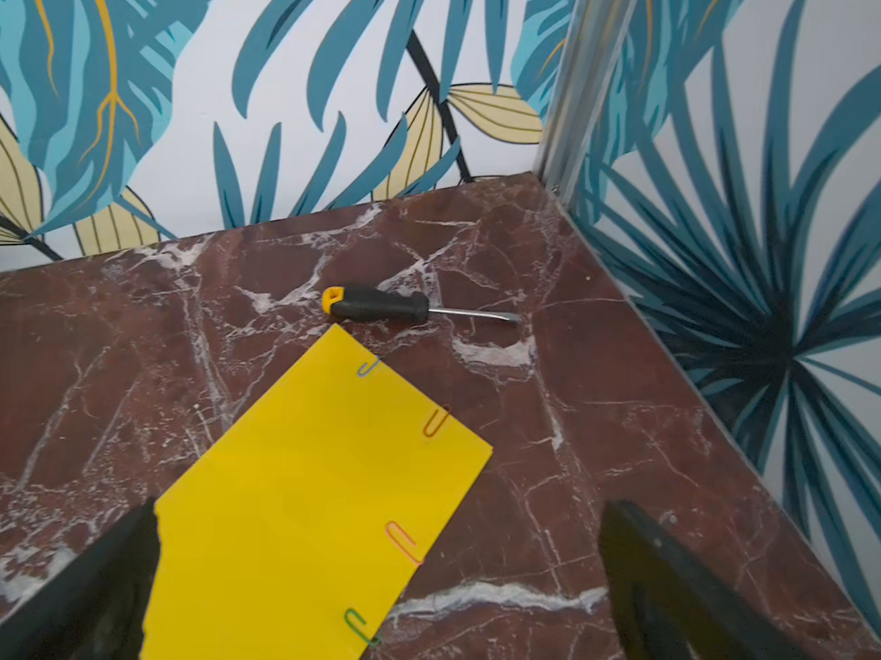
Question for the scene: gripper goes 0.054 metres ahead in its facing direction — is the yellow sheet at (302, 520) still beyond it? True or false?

True

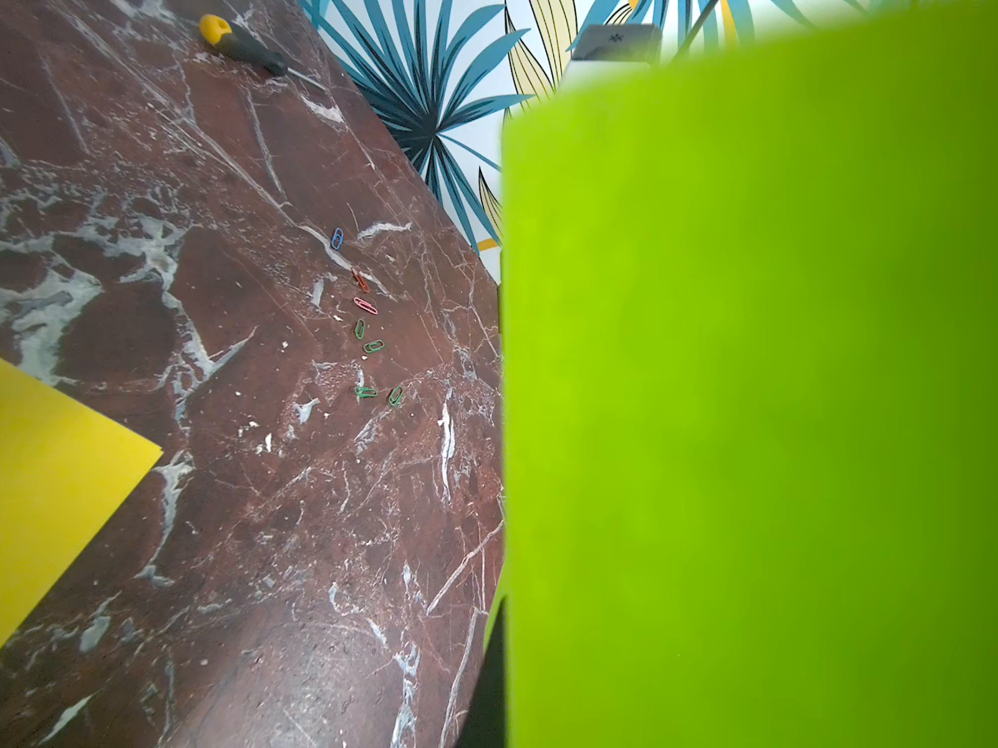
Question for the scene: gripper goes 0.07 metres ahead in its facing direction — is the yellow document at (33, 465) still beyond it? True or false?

True

